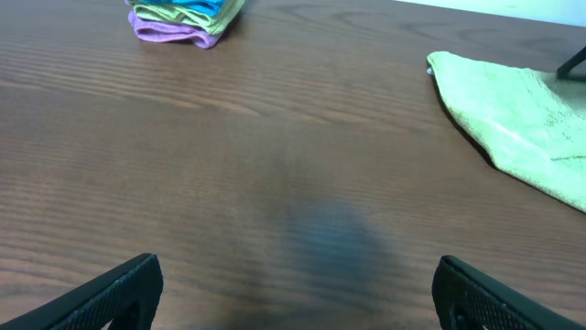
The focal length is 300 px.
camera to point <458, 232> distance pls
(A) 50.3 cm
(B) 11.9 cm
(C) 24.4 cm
C

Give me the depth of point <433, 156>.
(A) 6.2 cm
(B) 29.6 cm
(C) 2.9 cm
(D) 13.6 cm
B

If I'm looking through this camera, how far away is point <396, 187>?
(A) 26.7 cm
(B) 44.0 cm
A

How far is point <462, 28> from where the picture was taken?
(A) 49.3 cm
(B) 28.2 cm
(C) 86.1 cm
A

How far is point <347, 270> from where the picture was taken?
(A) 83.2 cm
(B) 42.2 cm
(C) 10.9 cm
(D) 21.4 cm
D

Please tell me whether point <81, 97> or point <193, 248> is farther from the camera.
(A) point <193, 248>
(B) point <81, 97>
B

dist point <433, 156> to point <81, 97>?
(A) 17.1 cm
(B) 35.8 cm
B

